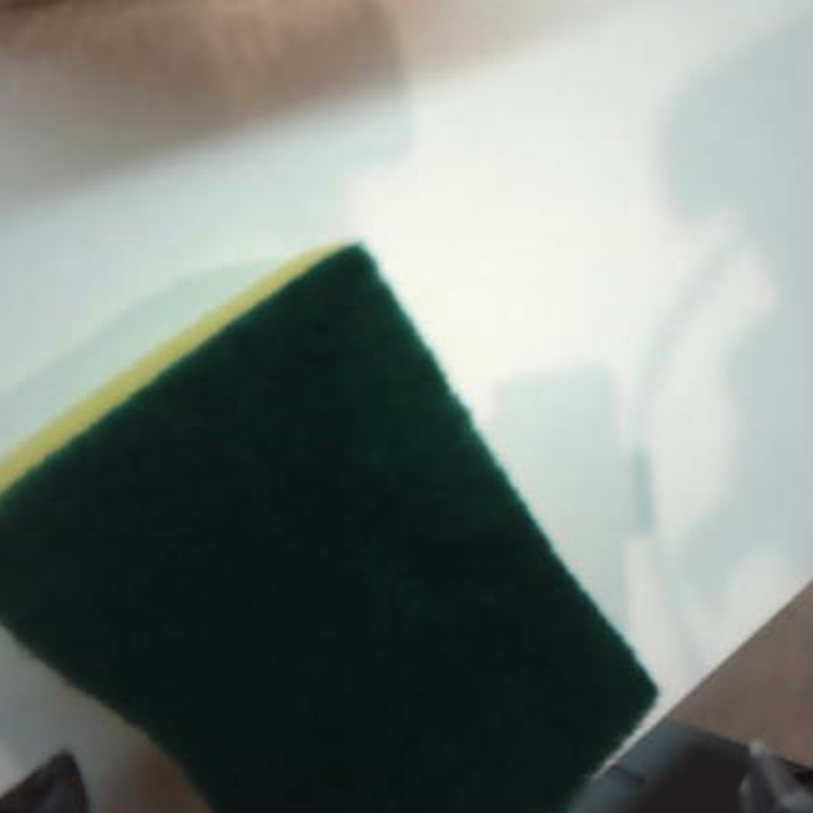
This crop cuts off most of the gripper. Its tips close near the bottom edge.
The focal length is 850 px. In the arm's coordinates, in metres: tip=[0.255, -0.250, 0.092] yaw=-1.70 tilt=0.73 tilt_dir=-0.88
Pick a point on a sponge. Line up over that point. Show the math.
Sponge: pixel (272, 546)
Going straight down, the gripper lands at: (297, 697)
Gap right in the image ≈ -0.005 m
Gap up in the image ≈ 0.023 m
Image right, in the arm's axes = (cos(yaw), sin(yaw)) = (cos(-1.70), sin(-1.70)) = (-0.129, -0.992)
Image up, in the arm's axes = (-sin(yaw), cos(yaw)) = (0.992, -0.129)
Move = gap right · image right + gap up · image up = -0.005 · (-0.129, -0.992) + 0.023 · (0.992, -0.129) = (0.023, 0.002) m
New position = tip + move = (0.255, -0.250) + (0.023, 0.002) = (0.278, -0.248) m
Length of the move = √(0.023² + 0.002²) = 0.023 m
Lined up before the move (within 0.02 m)? 0.023 ≥ 0.02, so no
